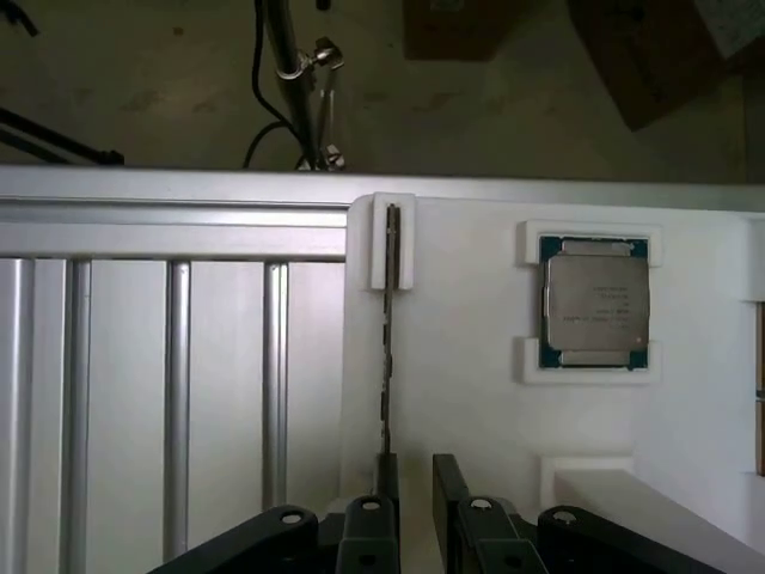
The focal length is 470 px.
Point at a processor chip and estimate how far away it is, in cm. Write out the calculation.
Position in the image: (595, 295)
Edges: (595, 239), (595, 366)
Span in pixels = 366 − 239 = 127 px
Real span ≈ 5.0 cm
Depth = focal length × real span / span in pixels = 470 × 5.0 / 127 = 18.5 cm
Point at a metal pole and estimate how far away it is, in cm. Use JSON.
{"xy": [280, 29], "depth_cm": 31.3}
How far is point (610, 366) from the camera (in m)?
0.185
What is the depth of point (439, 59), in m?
1.081
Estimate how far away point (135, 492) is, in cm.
18.9
